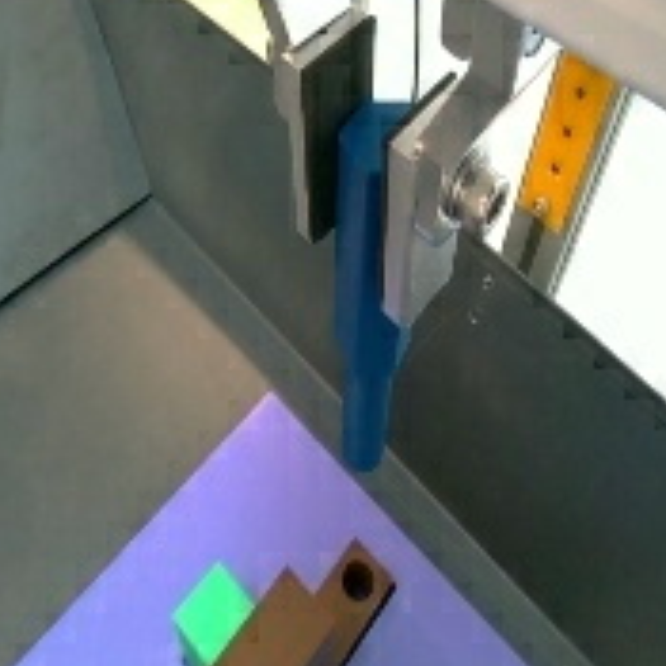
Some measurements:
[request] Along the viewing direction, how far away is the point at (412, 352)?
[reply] 42.2 centimeters
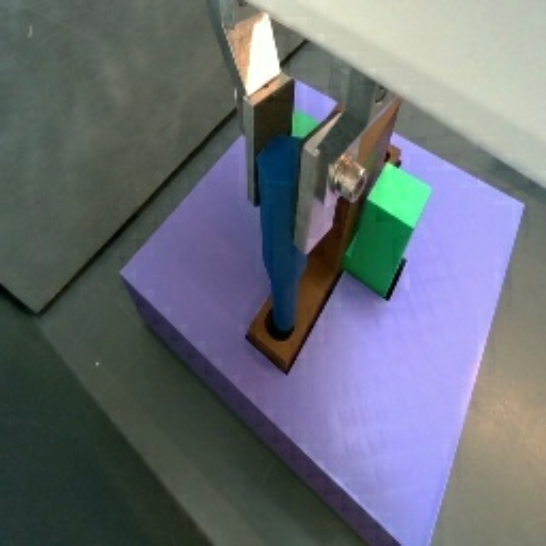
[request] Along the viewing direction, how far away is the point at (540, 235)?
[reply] 32.4 centimeters
